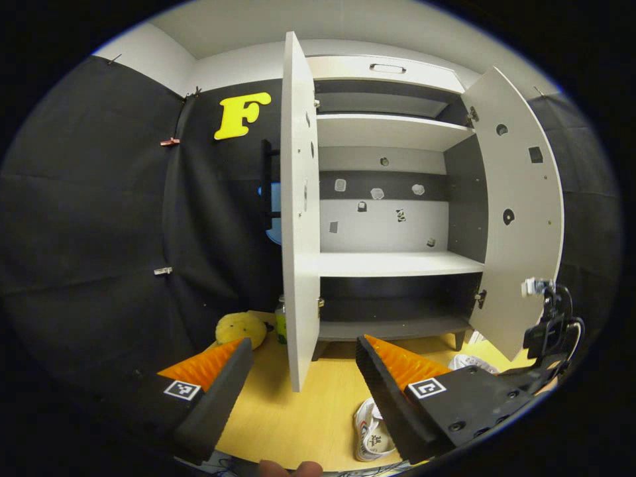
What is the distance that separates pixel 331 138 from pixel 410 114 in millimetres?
382

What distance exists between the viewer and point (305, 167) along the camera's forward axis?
1.027 ft

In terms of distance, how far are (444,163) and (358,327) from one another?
0.73 metres

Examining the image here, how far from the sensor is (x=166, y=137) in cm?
76.1

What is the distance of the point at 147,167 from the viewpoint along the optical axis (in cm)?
67.5

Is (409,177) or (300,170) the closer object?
(300,170)

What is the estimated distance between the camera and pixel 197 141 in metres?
0.86

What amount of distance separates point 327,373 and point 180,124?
1427 mm

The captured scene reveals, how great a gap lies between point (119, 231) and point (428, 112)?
4.327 ft

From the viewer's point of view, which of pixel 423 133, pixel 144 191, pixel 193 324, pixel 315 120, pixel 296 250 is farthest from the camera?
pixel 193 324

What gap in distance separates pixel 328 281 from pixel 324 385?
423mm

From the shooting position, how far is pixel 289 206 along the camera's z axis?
24.4cm

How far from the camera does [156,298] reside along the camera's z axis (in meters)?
0.71

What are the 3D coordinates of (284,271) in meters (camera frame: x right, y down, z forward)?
(-0.039, 0.045, 0.247)

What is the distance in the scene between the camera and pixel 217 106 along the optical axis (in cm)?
84.4

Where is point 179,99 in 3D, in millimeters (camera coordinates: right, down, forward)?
(-785, -940, 768)

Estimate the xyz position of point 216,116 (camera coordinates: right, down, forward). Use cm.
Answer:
(-51.7, -74.0, 84.9)

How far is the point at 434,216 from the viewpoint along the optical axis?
715 mm

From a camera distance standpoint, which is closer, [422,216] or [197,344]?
[422,216]

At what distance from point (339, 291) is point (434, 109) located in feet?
2.90

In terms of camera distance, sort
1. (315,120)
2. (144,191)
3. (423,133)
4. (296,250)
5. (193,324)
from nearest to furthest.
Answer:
(296,250), (315,120), (423,133), (144,191), (193,324)

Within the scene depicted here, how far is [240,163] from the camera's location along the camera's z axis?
871 millimetres
